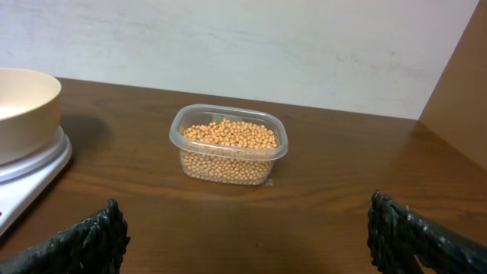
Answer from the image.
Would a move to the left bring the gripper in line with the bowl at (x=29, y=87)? Yes
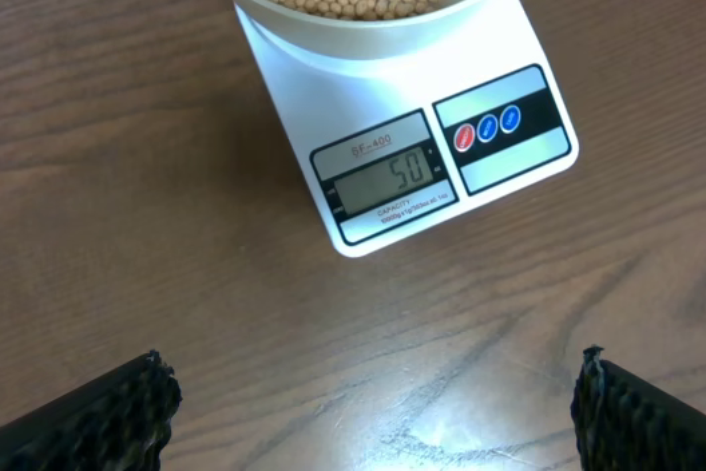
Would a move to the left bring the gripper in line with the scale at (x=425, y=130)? No
